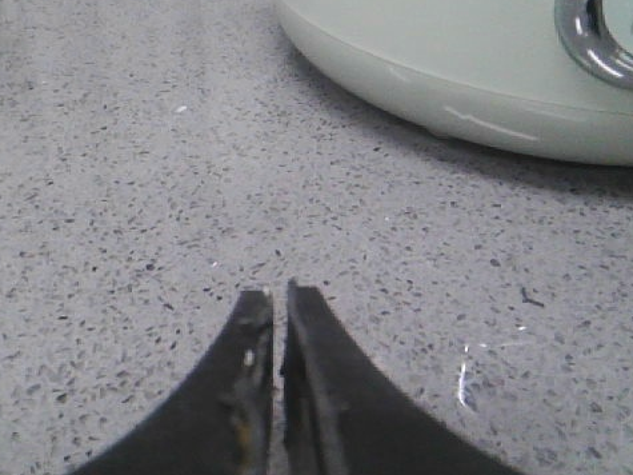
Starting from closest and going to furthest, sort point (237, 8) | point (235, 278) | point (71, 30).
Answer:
1. point (235, 278)
2. point (71, 30)
3. point (237, 8)

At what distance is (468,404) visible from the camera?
0.172m

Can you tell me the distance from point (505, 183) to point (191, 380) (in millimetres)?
193

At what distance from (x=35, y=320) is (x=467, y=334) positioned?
0.389 feet

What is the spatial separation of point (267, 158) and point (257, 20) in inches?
5.65

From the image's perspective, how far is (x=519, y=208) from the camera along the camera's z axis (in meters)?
0.239

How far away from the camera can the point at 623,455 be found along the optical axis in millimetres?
165

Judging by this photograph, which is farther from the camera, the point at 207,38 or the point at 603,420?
the point at 207,38

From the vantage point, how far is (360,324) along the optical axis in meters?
0.189

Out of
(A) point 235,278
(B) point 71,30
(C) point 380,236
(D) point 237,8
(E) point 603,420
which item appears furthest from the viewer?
(D) point 237,8

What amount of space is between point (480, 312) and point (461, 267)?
19 millimetres

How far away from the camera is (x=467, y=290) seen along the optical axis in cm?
20.4

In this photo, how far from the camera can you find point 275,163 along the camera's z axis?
248 mm

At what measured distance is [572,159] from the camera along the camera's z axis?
0.242m

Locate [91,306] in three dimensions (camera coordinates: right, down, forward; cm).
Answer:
(-6.3, 1.9, 18.3)

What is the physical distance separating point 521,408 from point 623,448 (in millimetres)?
23

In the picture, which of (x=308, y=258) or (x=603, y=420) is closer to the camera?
(x=603, y=420)

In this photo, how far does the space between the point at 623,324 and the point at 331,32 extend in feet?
0.453

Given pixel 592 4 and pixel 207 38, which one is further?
pixel 207 38

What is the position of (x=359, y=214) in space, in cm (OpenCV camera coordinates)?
(1.5, -0.8, 22.8)

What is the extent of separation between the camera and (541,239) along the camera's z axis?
226 millimetres

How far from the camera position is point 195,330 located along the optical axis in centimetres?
18.1

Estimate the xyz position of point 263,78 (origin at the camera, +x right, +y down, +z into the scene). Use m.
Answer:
(-0.025, -0.075, 0.304)
